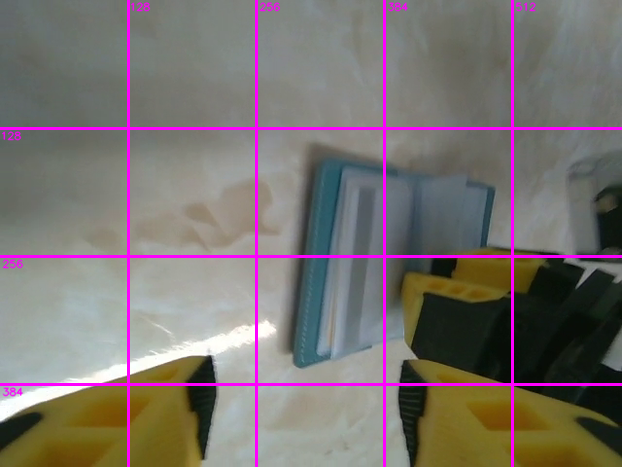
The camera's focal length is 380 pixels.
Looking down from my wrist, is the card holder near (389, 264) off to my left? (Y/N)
N
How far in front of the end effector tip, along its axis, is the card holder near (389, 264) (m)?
About 0.119 meters
